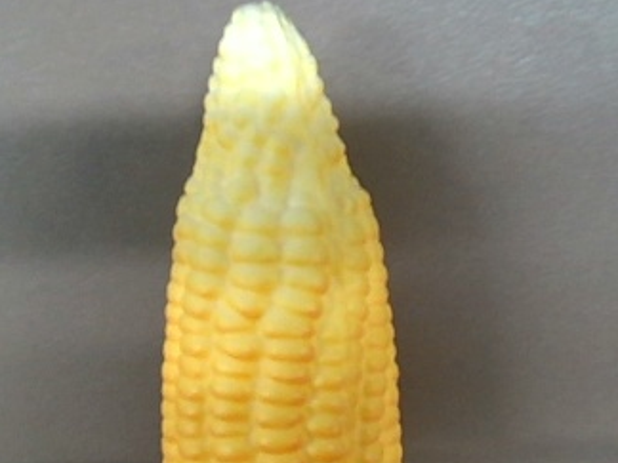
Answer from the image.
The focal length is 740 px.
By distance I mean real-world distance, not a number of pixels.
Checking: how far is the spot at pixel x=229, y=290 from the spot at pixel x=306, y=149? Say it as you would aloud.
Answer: three centimetres
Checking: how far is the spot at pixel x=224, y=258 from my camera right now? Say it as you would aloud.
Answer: twelve centimetres
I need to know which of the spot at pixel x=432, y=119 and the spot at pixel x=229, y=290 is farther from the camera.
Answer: the spot at pixel x=432, y=119
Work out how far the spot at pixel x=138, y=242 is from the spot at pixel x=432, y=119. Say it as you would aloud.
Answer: seven centimetres
